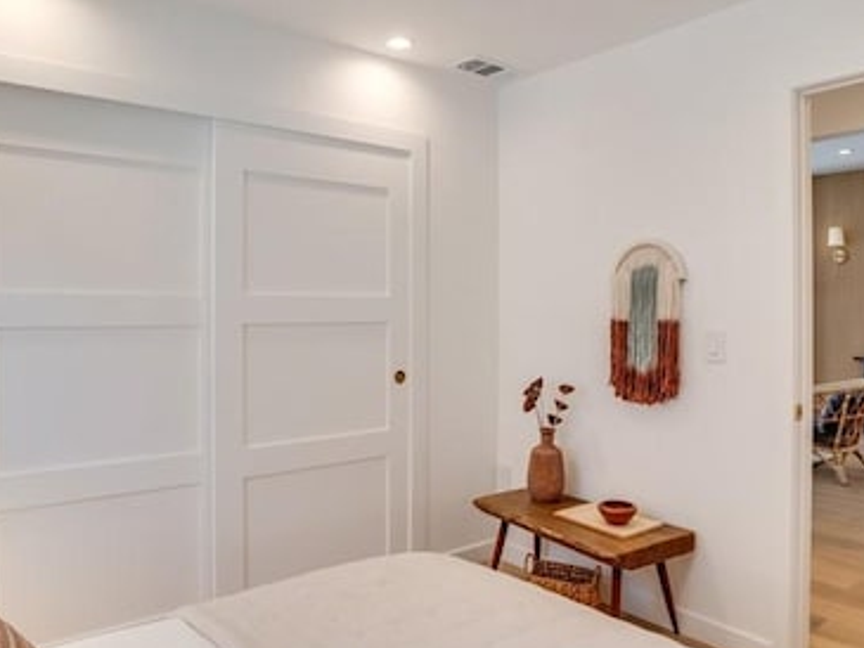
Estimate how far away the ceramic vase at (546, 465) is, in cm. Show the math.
Edges: (546, 426), (546, 504)
True span ≈ 35.5 cm
Apparent span = 504 - 426 = 78 px
Focal length ≈ 700 px
Depth = focal length × true span / apparent span = 700 × 35.5 / 78 = 318.6 cm
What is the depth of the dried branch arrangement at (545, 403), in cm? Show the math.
Edges: (521, 393), (575, 393)
True span ≈ 25.7 cm
Apparent span = 575 - 521 = 54 px
Depth = focal length × true span / apparent span = 700 × 25.7 / 54 = 333.1 cm
